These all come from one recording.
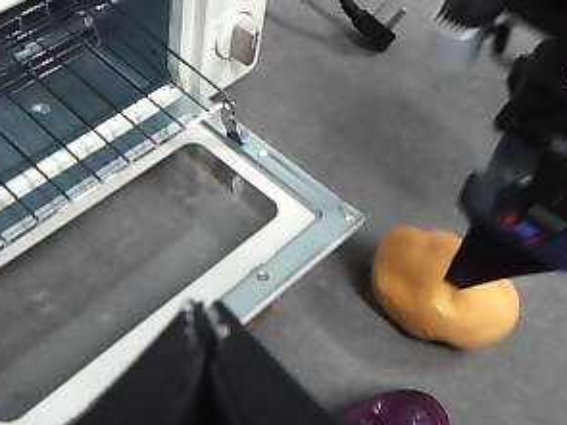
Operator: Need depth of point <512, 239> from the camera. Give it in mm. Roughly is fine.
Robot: ~473 millimeters
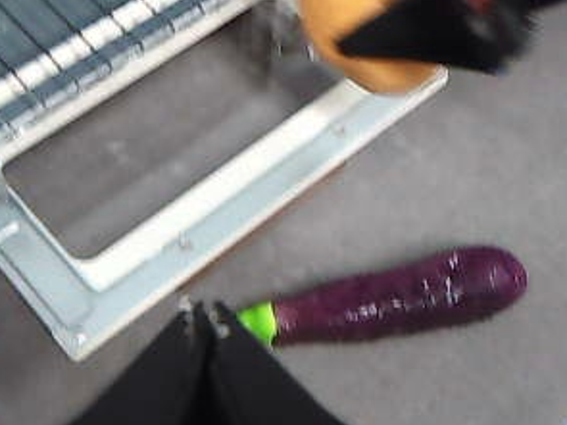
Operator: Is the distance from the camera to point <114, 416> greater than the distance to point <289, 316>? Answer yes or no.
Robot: no
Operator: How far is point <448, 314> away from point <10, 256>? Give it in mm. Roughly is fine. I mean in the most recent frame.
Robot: ~238 millimeters
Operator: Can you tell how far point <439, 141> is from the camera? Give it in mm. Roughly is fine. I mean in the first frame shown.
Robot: ~685 millimeters
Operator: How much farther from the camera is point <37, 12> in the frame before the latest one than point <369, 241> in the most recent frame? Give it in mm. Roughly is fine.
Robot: 132 millimeters
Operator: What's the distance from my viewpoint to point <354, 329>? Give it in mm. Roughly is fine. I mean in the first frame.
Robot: ~571 millimeters
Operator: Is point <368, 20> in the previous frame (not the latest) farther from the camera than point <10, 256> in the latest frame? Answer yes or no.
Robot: yes
